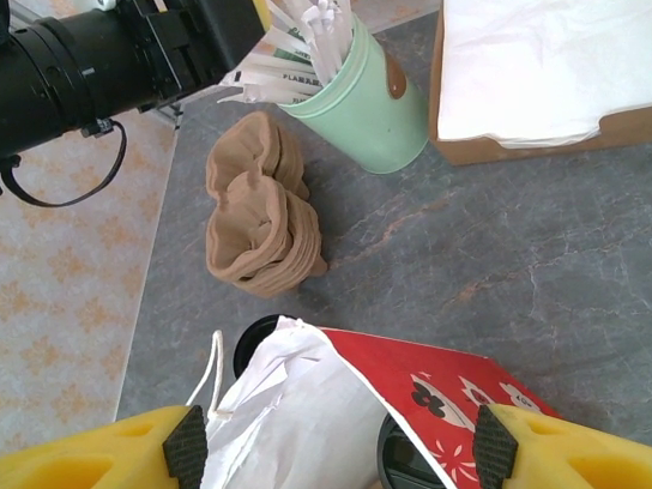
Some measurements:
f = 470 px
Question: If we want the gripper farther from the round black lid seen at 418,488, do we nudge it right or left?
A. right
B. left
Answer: B. left

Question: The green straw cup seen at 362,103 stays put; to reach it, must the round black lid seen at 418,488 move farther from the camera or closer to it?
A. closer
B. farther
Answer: B. farther

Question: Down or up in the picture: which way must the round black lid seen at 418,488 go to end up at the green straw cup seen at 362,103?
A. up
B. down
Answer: A. up

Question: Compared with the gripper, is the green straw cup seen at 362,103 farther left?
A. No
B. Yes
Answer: A. No

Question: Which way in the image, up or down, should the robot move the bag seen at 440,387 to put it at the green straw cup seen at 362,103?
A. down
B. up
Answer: B. up

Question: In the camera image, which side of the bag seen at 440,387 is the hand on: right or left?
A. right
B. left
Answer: B. left

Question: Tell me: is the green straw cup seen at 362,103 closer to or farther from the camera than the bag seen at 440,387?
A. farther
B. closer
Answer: A. farther

